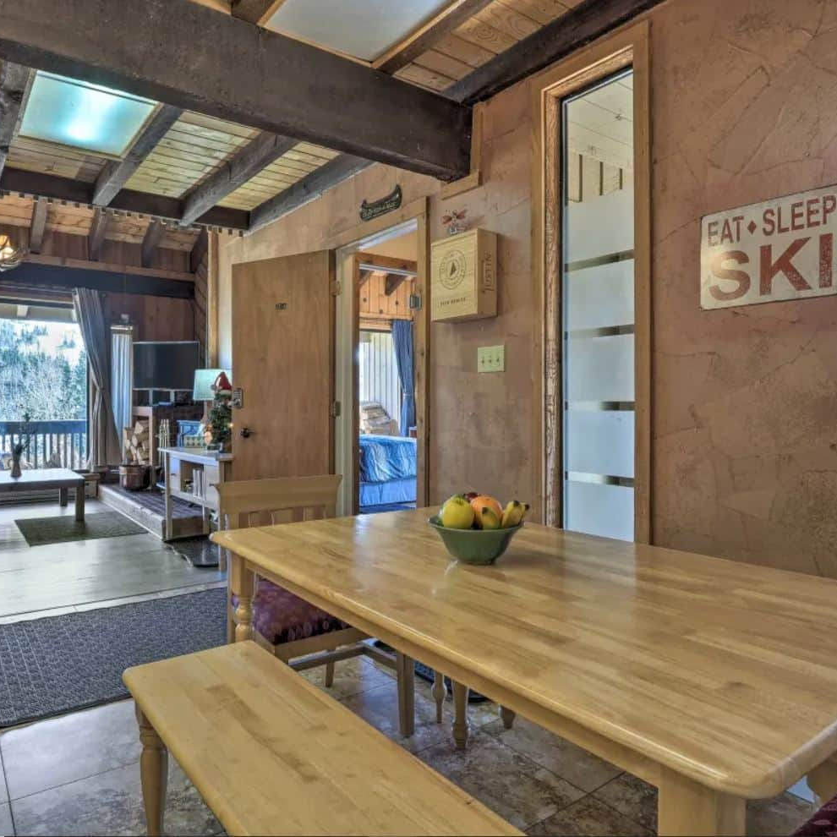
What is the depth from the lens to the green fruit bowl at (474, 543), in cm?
147.2
